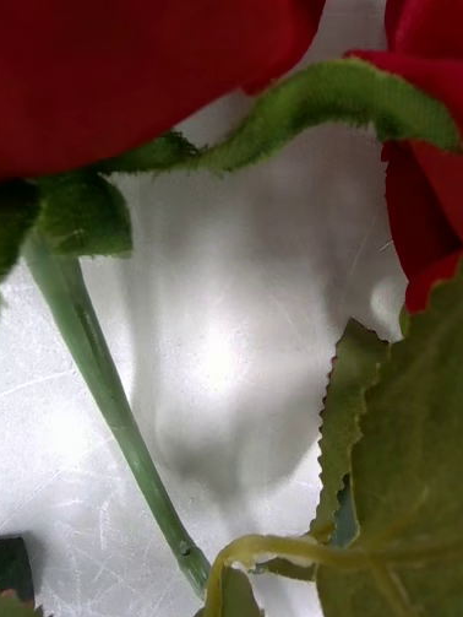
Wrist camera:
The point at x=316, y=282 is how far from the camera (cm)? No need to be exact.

I'd estimate 9 centimetres.

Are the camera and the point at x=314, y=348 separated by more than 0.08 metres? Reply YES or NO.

YES.

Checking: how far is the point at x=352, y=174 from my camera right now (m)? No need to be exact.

Its depth is about 0.09 metres.

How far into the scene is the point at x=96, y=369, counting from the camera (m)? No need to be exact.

About 0.09 metres from the camera.

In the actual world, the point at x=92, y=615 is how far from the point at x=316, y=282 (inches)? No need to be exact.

About 4 inches apart.

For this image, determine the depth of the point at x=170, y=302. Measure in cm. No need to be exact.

Roughly 9 centimetres from the viewpoint.

